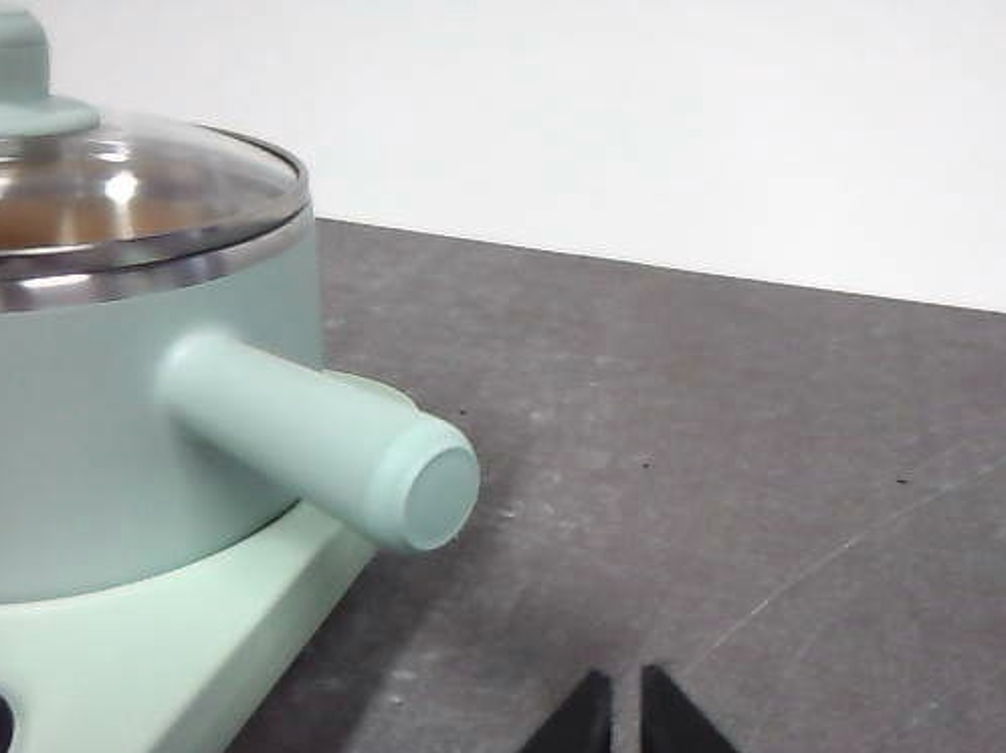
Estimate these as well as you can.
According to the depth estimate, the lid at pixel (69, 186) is 0.254 m from the camera.
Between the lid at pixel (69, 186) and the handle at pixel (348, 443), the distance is 0.131 m.
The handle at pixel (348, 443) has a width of 0.029 m.
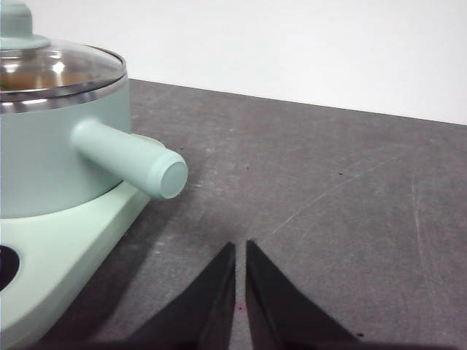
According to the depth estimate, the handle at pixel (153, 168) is 0.193 m from the camera.
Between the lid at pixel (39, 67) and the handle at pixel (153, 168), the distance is 0.143 m.
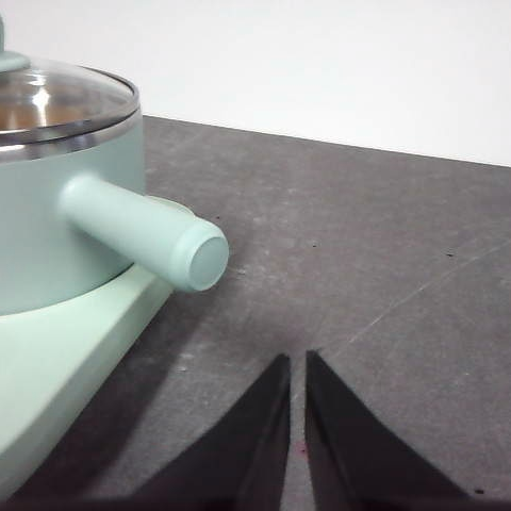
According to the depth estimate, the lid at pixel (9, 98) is 0.253 m from the camera.
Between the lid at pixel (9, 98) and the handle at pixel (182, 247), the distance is 0.145 m.
